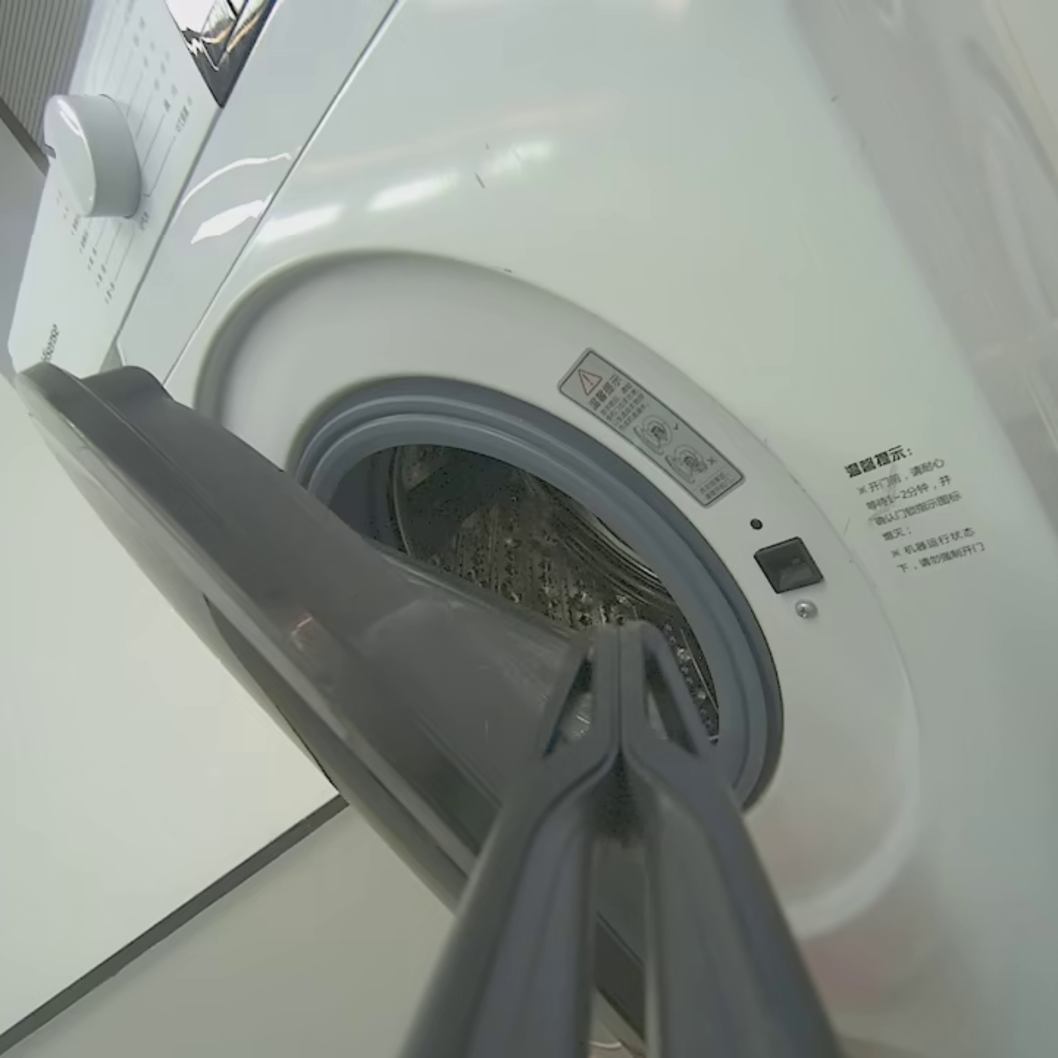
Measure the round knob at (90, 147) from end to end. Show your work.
Physical size ≈ 5.0 cm
Opposite edges: (80, 94), (104, 216)
Apparent size = √((104 - 80)² + (216 - 94)²) = 124 px
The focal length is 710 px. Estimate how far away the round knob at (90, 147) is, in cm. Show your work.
Depth = focal length · physical size / apparent size = 710 · 5.0 / 124 = 28.6 cm
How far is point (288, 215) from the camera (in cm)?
26.5
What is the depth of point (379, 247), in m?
0.252
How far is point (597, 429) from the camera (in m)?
0.271
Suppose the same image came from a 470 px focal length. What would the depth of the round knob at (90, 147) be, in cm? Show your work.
Depth = focal length · physical size / apparent size = 470 · 5.0 / 124 = 19.0 cm
